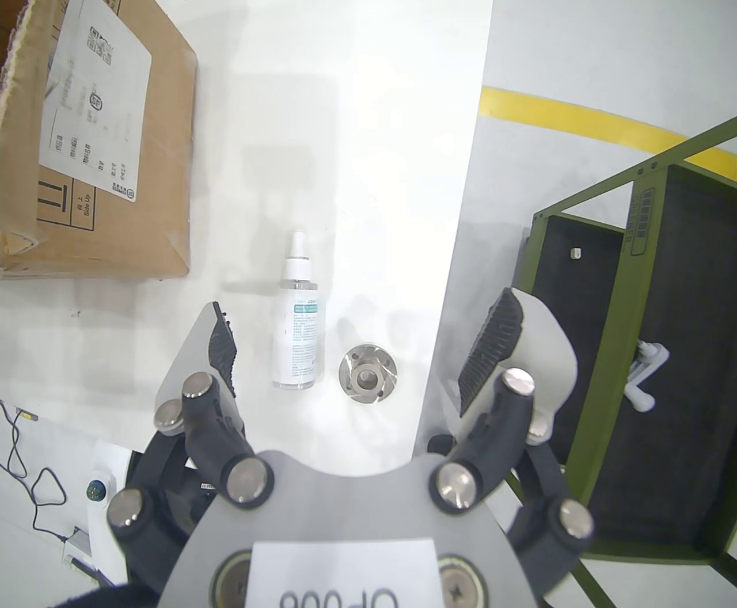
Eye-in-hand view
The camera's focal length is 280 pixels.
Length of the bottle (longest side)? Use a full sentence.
The length of the bottle is about 5.7 inches.
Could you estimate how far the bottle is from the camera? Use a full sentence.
The bottle is at a depth of 9.6 inches.
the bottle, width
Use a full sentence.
The bottle has a width of 1.4 inches.
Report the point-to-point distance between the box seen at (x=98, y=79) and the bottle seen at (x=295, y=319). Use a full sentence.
Measured point to point, the box seen at (x=98, y=79) and the bottle seen at (x=295, y=319) are 8.6 inches apart.
